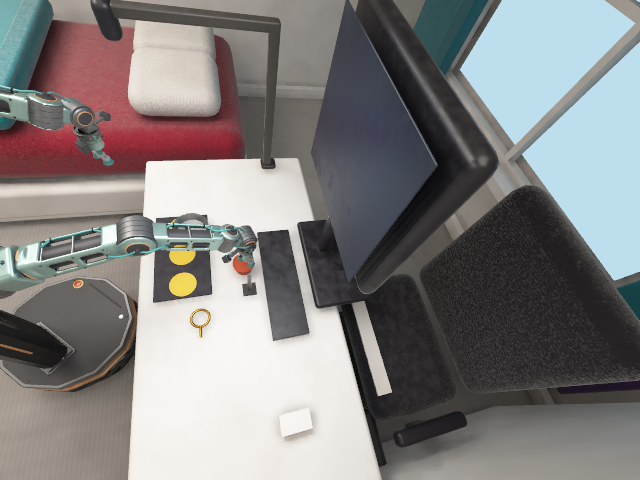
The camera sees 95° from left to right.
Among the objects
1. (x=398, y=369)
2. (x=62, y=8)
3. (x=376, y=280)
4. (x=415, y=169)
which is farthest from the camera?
(x=62, y=8)

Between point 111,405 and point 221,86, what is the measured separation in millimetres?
2024

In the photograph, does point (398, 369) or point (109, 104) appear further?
point (109, 104)

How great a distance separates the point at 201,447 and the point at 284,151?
2.324m

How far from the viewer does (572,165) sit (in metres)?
1.731

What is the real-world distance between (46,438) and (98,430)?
22.2cm

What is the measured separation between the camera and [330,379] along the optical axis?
1.151 meters

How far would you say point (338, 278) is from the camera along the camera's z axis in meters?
1.325

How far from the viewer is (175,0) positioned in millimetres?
2276

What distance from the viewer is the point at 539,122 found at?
1.808 metres

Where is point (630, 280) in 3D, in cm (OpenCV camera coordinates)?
(162.7, 21.2, 154.4)

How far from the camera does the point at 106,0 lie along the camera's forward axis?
871 mm

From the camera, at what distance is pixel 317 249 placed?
4.521ft

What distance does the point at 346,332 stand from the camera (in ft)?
6.253

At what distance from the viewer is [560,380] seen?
968 mm

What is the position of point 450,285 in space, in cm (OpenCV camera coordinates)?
(62.1, 21.7, 140.3)

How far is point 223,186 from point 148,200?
1.135ft

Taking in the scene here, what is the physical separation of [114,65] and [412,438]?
265.7 centimetres

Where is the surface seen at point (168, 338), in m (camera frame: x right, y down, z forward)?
(-0.570, 0.371, 1.110)

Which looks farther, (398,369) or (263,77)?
(263,77)

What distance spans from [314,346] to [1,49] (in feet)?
7.087

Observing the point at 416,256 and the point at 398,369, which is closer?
the point at 398,369

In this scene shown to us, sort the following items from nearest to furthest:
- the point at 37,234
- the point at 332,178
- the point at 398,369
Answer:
the point at 332,178, the point at 398,369, the point at 37,234
